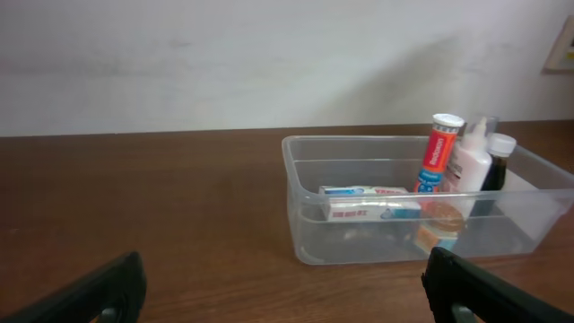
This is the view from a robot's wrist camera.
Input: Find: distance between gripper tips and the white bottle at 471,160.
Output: About 34.3 centimetres
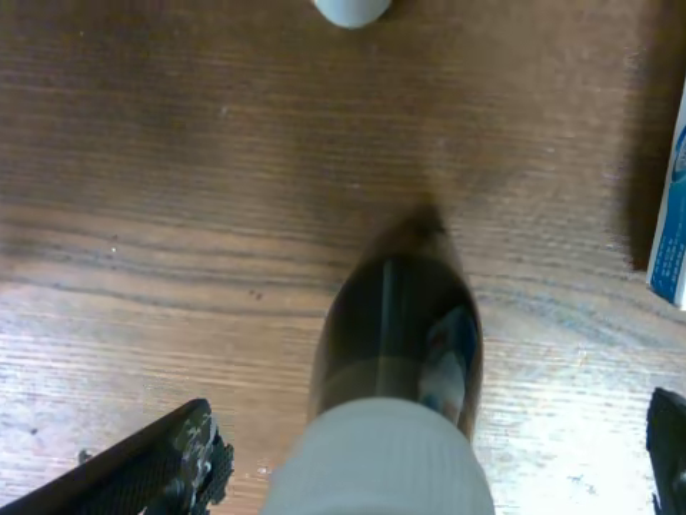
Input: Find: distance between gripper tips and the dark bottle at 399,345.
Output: About 2.7 centimetres
